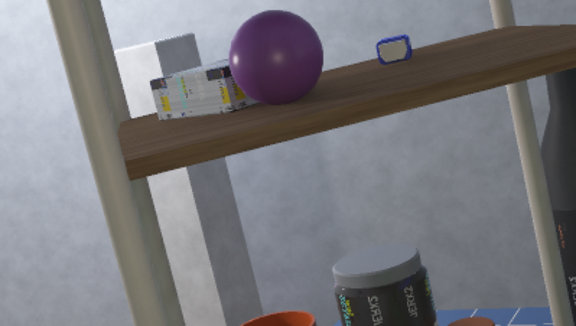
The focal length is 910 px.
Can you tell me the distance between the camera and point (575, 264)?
32.18 inches

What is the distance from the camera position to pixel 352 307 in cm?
82.4

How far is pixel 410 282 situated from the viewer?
81.8cm

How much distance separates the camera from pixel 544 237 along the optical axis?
2.492 feet

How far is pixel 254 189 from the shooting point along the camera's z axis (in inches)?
115.64

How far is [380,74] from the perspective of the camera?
59.3 cm
